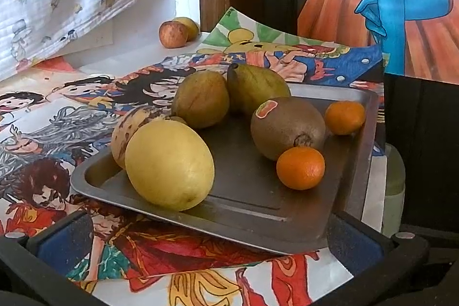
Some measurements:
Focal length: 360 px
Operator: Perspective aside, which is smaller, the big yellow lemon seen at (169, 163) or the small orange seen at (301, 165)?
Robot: The small orange.
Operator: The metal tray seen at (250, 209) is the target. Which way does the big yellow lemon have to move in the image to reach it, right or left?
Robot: Right.
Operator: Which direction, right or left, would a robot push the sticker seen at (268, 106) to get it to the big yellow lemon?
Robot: Left.
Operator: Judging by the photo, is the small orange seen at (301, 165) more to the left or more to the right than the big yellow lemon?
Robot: Right.
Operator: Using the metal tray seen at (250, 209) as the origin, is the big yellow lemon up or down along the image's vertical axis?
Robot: Up.
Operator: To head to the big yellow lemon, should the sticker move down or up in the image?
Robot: Down.
